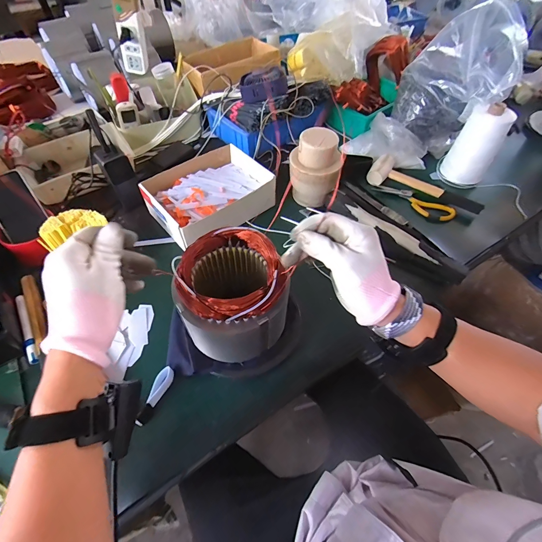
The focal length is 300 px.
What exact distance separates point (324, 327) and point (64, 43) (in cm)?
119.3

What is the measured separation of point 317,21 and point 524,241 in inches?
40.27

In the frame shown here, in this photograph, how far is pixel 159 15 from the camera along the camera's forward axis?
1.048 meters

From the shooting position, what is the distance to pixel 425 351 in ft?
1.110

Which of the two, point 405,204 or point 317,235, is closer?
point 317,235

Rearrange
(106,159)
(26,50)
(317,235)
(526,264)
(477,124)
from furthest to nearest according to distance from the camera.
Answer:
(26,50) → (526,264) → (477,124) → (106,159) → (317,235)

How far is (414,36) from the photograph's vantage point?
3.791 feet

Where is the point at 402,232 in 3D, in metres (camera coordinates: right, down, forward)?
(0.272, -0.079, 0.620)

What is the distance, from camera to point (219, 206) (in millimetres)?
647

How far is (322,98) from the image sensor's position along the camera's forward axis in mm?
811

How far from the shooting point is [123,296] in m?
0.292

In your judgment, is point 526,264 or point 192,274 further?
point 526,264

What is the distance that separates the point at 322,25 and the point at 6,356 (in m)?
1.224

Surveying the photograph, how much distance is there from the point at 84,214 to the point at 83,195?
182 mm

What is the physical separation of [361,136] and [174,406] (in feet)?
2.613

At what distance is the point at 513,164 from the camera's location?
1026mm

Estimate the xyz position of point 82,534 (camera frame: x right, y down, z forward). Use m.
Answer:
(-0.138, 0.193, 0.221)

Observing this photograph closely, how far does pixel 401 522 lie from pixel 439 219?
1.922 ft

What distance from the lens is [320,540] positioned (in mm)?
409

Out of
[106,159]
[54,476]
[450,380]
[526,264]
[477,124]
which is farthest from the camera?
[526,264]

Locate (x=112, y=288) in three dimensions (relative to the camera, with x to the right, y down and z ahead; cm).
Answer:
(-14.9, 1.6, 28.4)

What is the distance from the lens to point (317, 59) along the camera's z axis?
92.2 centimetres

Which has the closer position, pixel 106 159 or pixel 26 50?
pixel 106 159
